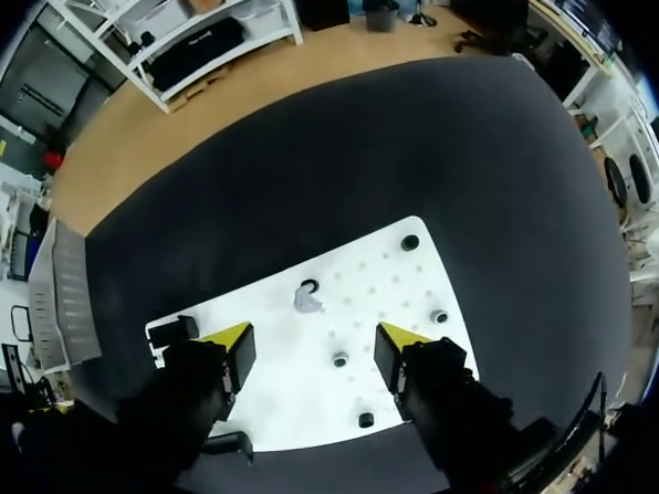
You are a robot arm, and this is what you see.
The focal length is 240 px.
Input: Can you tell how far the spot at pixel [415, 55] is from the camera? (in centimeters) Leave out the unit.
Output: 108.3
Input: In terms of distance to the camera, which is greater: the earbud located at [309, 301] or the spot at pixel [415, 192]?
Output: spot at pixel [415, 192]
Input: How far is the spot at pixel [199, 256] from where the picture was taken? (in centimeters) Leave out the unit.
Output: 20.1
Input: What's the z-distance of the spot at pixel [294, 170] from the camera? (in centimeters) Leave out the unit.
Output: 20.2
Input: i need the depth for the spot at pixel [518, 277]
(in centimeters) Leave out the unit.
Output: 16.0
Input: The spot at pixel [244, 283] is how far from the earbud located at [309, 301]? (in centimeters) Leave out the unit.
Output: 7.3
